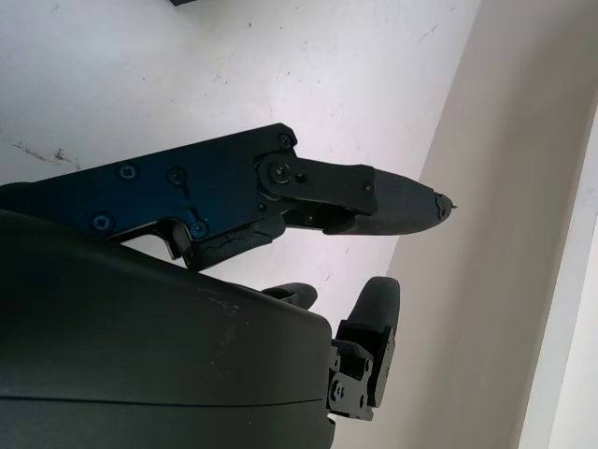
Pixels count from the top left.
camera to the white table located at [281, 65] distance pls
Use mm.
286 millimetres
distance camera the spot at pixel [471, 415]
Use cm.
49.6 centimetres
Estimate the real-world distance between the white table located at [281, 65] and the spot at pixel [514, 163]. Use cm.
48.0 centimetres
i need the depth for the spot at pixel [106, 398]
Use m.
0.054 metres
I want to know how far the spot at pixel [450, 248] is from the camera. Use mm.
580 millimetres
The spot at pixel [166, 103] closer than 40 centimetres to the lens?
yes
